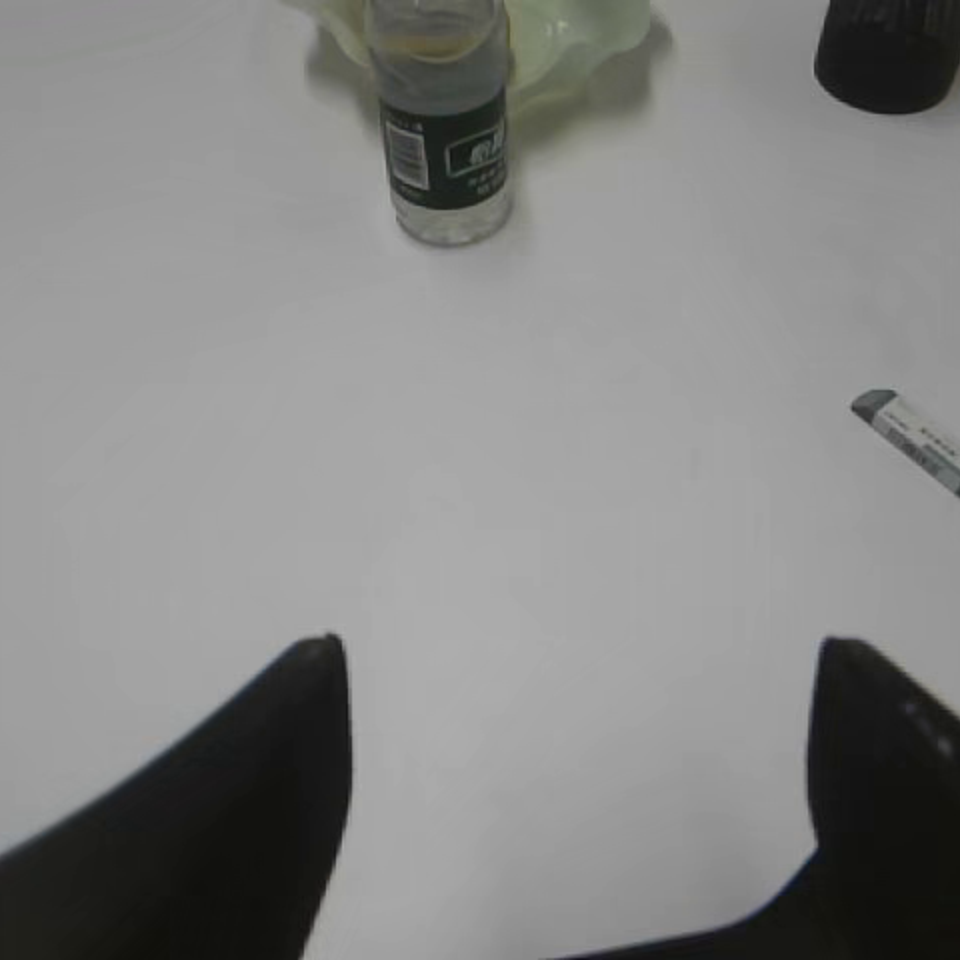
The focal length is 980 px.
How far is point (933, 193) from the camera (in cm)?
51.0
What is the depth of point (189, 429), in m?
0.420
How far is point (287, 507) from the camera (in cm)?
39.7
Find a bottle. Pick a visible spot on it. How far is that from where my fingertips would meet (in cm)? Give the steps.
Where the fingertips would meet: at (577, 736), depth ≈ 12.0 cm
Bottle: at (441, 51), depth ≈ 40.5 cm
Forward = object depth − fingertip depth = 40.5 − 12.0 = 28.5 cm
Right of the fingertips ≈ -4.9 cm
Down from the fingertips ≈ -19.7 cm
Straight-line distance = √(forward² + right² + down²) = √(28.5² + (-4.9)² + (-19.7)²) = 35.0 cm
